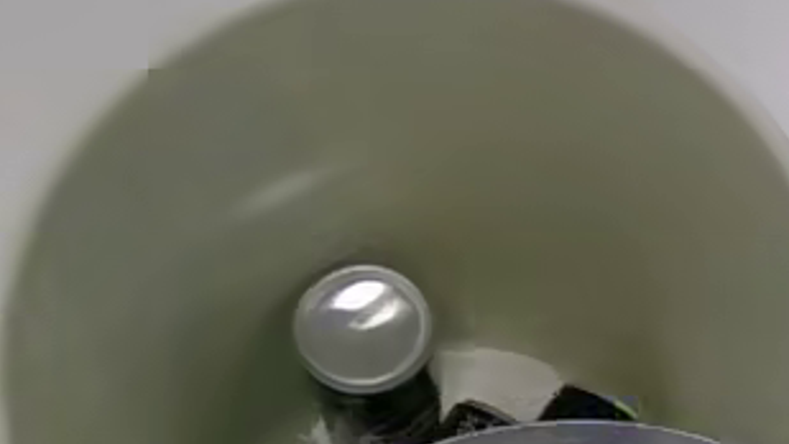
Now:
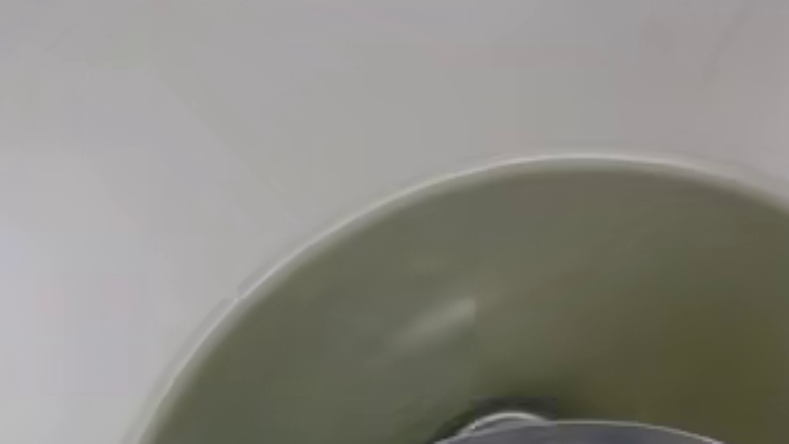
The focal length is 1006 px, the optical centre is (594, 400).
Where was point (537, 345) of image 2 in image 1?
[387, 194]
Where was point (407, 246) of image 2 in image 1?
[276, 55]
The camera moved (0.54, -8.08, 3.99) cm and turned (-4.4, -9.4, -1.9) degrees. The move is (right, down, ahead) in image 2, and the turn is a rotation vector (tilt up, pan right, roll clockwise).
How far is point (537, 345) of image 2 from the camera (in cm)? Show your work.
Match in image 1: (387, 194)
Lens distortion: small
Corrected for the turn = (387, 194) rotated by (4.4, 9.4, 1.9) degrees = (561, 113)
Parallax in y = 113 − 345 = -232 px
Pixels from centre = 113 − 400 = -287 px
Depth = (focal length × move down − pixels from centre × move ahead) / parallax = (1006 × (-8.08) − (-287) × 3.99) / (-232) = (-8128.48 − (-1145.13)) / (-232) = -6983.35 / (-232) = 30.1 cm
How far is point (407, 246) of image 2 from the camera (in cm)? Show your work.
Match in image 1: (276, 55)
Lens distortion: small
Corrected for the turn = (276, 55) rotated by (4.4, 9.4, 1.9) degrees = (456, -27)
Parallax in y = -27 − 246 = -273 px
Pixels from centre = -27 − 400 = -427 px
Depth = (focal length × move down − pixels from centre × move ahead) / parallax = (1006 × (-8.08) − (-427) × 3.99) / (-273) = (-8128.48 − (-1703.73)) / (-273) = -6424.75 / (-273) = 23.5 cm
